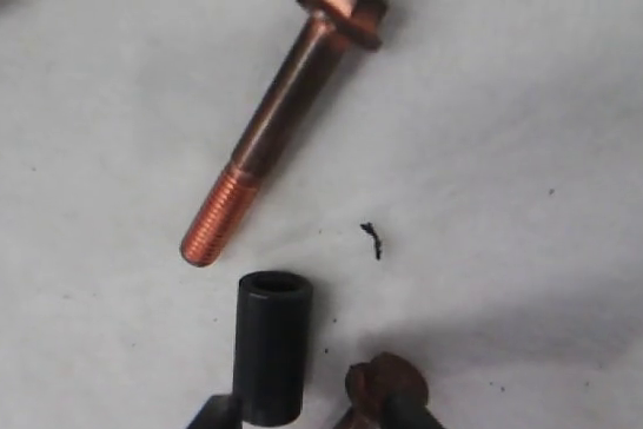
Operator: If this photo were rotated 180 degrees, which would then sit nearer the bottom edge, the copper-coloured flanged metal bolt at (283, 131) or the short black tubular sleeve at (273, 347)?
Robot: the copper-coloured flanged metal bolt
Operator: Cropping in from just one edge, from which edge, top or bottom, would the copper-coloured flanged metal bolt at (283, 131) survive longer than the short black tubular sleeve at (273, 347)?
Robot: bottom
